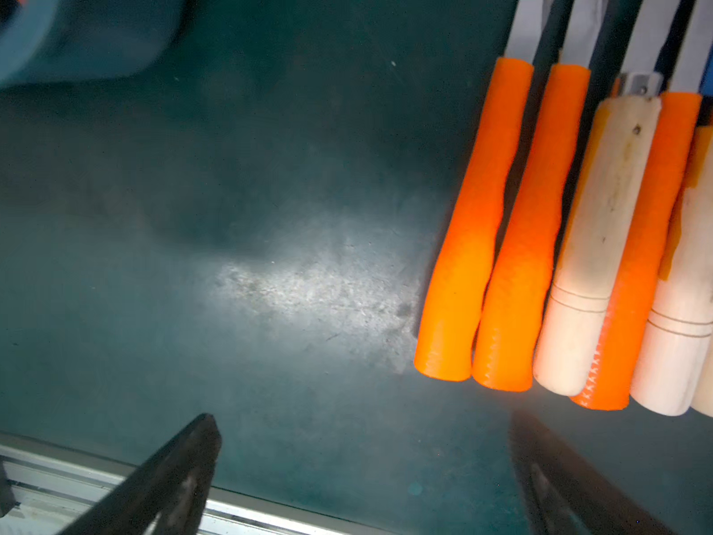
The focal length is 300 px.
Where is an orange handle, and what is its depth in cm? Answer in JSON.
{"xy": [464, 262], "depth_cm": 14.3}
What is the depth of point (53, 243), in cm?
18.7
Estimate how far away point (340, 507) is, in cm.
23.1
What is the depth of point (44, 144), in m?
0.167
